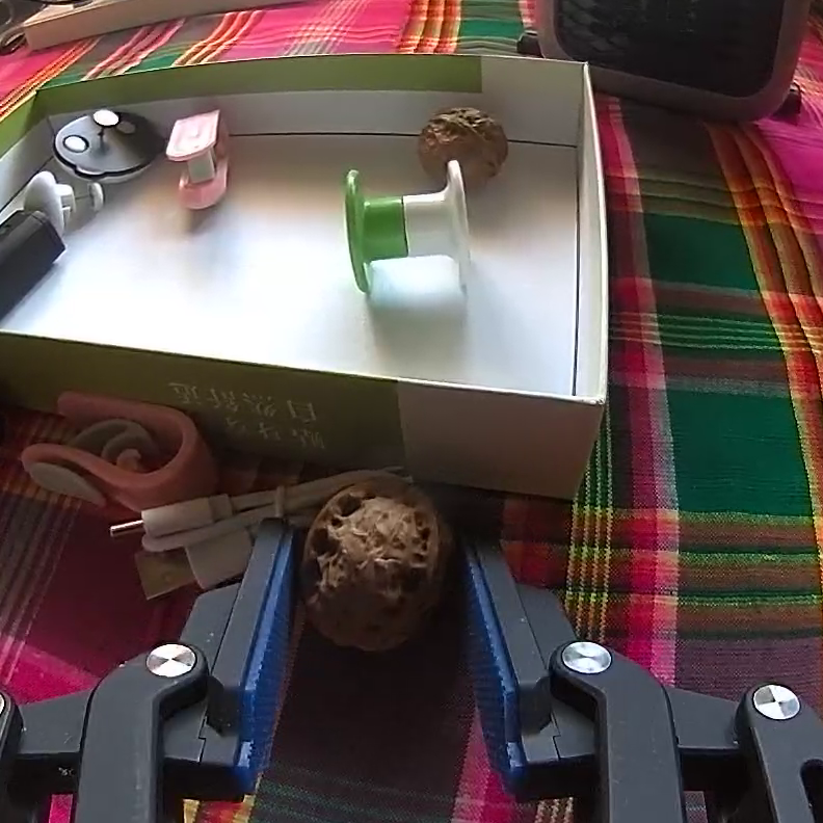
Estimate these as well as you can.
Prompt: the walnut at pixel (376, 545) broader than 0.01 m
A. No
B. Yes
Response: B. Yes

